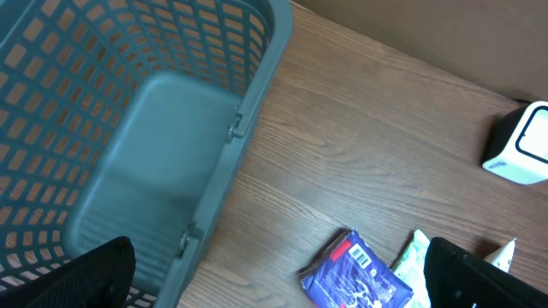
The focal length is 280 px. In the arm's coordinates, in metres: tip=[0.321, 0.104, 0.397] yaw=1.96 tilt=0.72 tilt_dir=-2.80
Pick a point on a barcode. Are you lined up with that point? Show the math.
Barcode: at (358, 253)
Where the gripper would land if lowered straight down: (264, 234)
Gap right in the image ~ 0.142 m
Gap up in the image ~ -0.027 m
Image right, in the arm's axes = (cos(yaw), sin(yaw)) = (cos(1.96), sin(1.96)) = (-0.379, 0.925)
Image up, in the arm's axes = (-sin(yaw), cos(yaw)) = (-0.925, -0.379)
Move = gap right * image right + gap up * image up = 0.142 * (-0.379, 0.925) + (-0.027) * (-0.925, -0.379) = (-0.029, 0.142) m
New position = tip + move = (0.321, 0.104) + (-0.029, 0.142) = (0.292, 0.246) m
Distance to move = sqrt((-0.029)**2 + 0.142**2) = 0.145 m
Lined up (within 0.02 m)? 0.145 >= 0.02, so no
